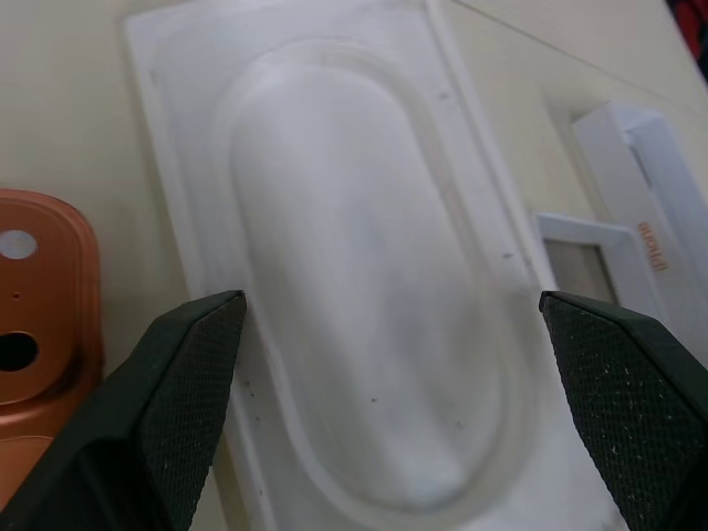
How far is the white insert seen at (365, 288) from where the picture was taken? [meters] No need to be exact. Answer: 0.12 meters.
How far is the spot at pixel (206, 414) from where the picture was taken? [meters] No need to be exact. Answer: 0.08 meters.
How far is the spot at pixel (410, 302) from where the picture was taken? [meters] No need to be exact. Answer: 0.12 meters.
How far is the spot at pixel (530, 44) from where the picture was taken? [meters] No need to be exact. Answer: 0.28 meters.
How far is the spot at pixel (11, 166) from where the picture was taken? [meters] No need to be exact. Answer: 0.10 meters.
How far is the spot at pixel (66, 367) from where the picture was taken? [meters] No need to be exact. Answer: 0.08 meters.
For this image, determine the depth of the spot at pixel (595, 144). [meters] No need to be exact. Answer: It's 0.27 meters away.
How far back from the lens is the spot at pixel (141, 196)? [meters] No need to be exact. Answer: 0.11 meters, roughly.
